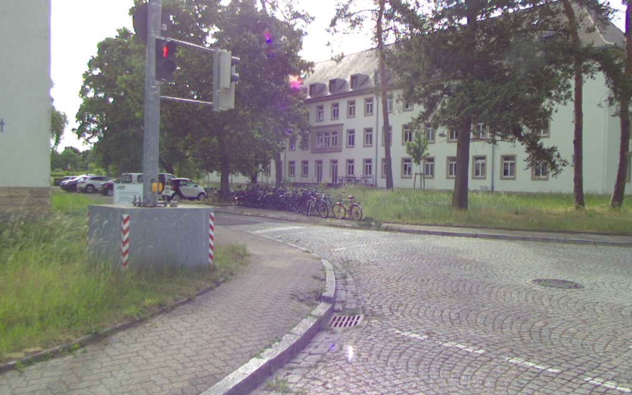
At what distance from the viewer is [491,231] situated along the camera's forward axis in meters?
15.7

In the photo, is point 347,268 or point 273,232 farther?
point 273,232

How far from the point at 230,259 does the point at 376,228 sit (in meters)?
9.02

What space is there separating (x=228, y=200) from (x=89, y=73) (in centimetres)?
3176

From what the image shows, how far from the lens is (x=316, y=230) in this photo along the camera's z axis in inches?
619

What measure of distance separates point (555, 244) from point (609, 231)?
4515 mm

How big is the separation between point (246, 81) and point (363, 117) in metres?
34.8

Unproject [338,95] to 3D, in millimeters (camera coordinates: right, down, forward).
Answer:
(2783, -12221, 64099)

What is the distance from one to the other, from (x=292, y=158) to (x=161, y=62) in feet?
211

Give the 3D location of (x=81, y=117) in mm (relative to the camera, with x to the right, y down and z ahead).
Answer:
(-24159, -7923, 52249)

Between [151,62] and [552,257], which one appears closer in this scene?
[151,62]

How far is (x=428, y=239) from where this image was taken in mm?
13873

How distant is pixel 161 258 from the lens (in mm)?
7113

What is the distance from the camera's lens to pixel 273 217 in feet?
67.3

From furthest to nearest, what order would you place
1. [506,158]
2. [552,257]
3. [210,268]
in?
[506,158], [552,257], [210,268]

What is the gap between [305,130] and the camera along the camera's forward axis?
69.4 metres

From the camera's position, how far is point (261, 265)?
8.89 m

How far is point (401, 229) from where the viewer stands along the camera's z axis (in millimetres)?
16943

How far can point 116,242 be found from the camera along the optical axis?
21.8 feet

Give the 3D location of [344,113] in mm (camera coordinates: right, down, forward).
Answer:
(3496, -9995, 63568)

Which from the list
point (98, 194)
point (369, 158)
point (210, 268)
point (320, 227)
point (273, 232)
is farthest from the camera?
point (369, 158)

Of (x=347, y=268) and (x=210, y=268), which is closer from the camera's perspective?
(x=210, y=268)

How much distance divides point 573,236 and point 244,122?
20.8 metres
